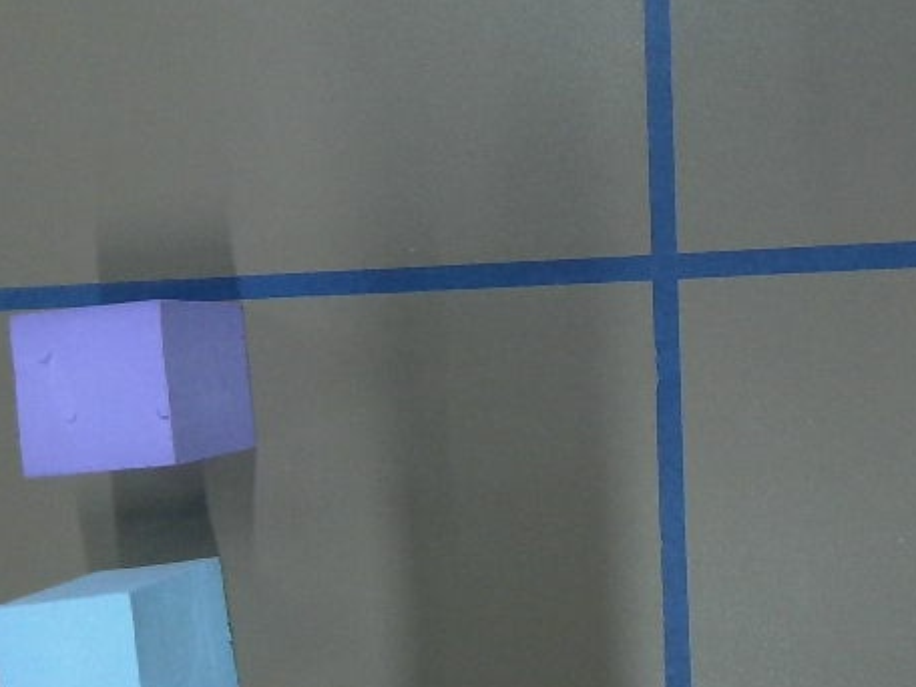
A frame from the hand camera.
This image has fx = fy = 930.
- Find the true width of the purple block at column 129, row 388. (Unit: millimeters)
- It's about 60 mm across.
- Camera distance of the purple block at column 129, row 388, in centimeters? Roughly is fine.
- Its depth is about 34 cm.
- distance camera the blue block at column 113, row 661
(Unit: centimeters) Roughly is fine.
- I'd say 33 cm.
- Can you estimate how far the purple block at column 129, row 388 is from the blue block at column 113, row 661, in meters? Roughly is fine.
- It comes to 0.10 m.
